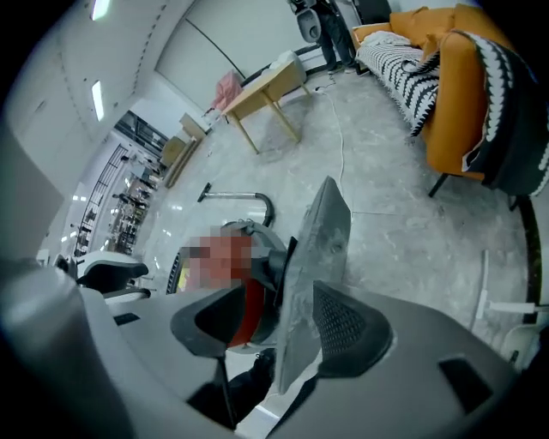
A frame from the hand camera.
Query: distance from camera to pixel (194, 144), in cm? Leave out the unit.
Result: 350.2
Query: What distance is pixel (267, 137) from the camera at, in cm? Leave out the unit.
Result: 116.1
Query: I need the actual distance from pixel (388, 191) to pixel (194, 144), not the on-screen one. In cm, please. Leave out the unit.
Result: 497.6
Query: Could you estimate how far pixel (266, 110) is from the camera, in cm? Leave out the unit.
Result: 157.4
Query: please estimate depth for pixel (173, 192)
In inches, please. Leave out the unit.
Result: 108.8
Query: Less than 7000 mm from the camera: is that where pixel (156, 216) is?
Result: Yes
